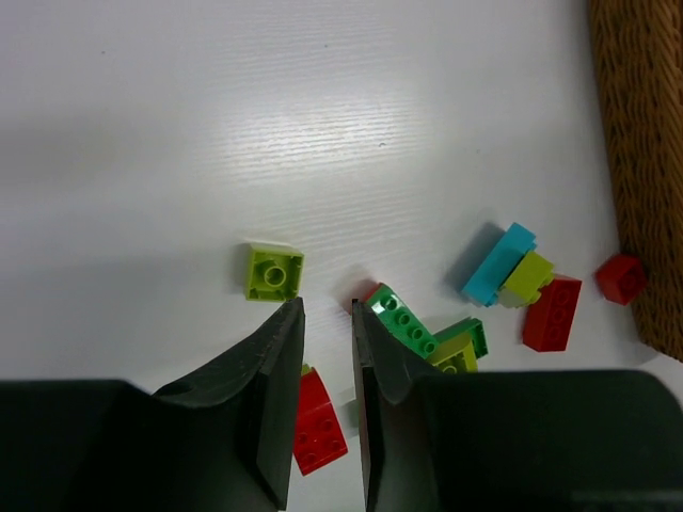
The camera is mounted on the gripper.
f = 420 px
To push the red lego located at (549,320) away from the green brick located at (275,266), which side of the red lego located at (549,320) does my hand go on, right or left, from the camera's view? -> Left
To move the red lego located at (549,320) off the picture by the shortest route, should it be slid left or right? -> Right
